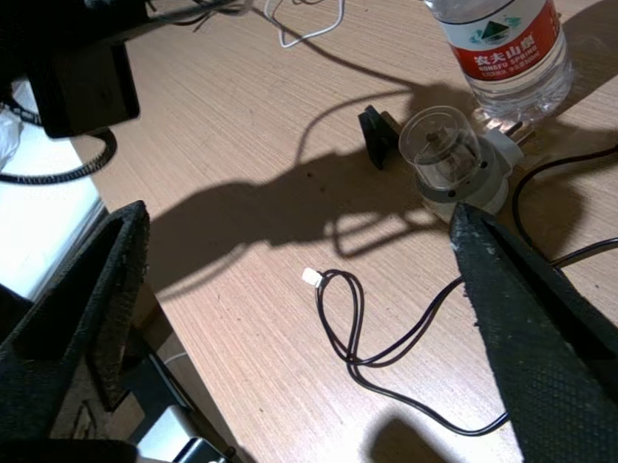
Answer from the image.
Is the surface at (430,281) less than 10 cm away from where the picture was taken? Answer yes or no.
no

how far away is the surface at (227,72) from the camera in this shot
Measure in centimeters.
63.1 cm

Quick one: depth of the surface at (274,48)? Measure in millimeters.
591 mm

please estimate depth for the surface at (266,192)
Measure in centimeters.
49.6 cm

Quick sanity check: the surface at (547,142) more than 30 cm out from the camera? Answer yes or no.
yes

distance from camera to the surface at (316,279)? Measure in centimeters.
41.0 cm

